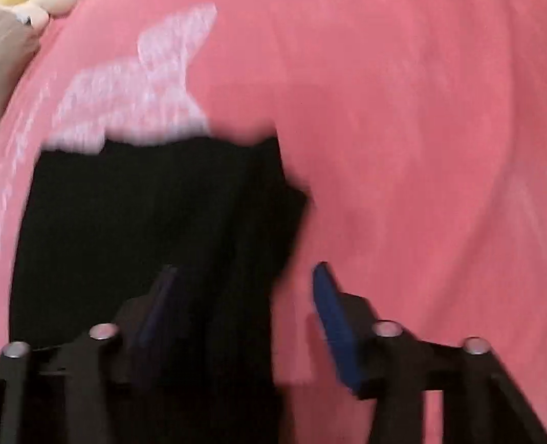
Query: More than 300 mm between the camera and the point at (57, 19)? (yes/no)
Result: yes
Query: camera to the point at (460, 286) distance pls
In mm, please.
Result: 179 mm
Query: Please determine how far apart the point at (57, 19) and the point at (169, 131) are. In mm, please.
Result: 782 mm
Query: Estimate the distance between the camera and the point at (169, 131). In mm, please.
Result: 242 mm
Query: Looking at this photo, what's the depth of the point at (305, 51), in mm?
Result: 262 mm
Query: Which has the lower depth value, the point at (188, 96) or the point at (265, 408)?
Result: the point at (265, 408)
